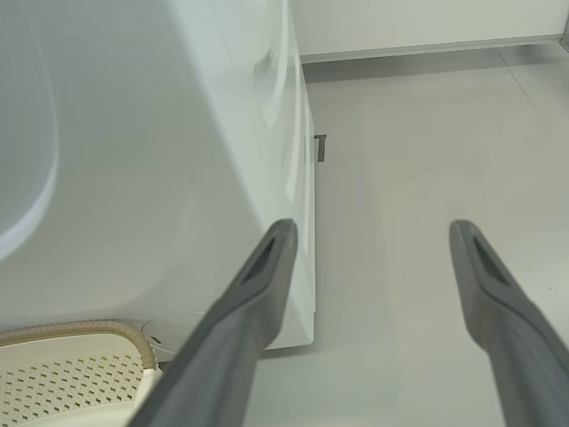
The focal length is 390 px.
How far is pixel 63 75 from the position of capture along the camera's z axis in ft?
0.66

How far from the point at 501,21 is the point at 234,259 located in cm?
73.6

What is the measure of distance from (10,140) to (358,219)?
41.8 centimetres

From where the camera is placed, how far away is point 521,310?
69 mm

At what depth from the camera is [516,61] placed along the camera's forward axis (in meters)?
0.78

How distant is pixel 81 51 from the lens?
19.1 centimetres

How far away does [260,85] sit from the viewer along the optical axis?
0.31m

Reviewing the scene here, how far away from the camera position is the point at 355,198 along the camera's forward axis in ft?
1.97

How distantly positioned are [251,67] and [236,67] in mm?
41

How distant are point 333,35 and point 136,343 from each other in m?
0.65

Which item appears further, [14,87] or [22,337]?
[22,337]

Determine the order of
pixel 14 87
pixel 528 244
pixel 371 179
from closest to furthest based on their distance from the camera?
pixel 14 87, pixel 528 244, pixel 371 179

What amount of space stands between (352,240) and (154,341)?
10.69 inches

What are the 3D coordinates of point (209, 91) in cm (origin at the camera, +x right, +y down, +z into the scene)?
(-3.8, -6.3, 20.7)

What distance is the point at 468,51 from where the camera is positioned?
83.7cm

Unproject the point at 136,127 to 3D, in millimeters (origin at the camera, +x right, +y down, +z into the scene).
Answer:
(-78, -46, 223)

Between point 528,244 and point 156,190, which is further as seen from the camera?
point 528,244

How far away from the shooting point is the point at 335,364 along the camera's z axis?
436mm

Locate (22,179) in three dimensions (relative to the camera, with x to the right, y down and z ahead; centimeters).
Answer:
(-16.4, -2.2, 27.6)

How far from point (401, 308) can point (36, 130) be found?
1.281 ft

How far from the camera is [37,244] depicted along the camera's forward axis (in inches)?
11.80

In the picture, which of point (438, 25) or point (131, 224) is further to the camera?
point (438, 25)

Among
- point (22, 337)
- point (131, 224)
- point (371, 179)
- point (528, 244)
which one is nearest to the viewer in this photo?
point (131, 224)
